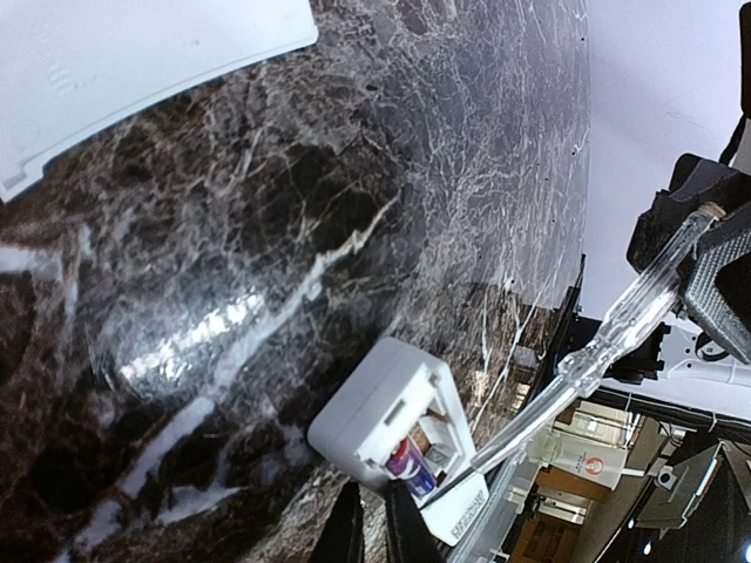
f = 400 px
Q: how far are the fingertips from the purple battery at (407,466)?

1.2 centimetres

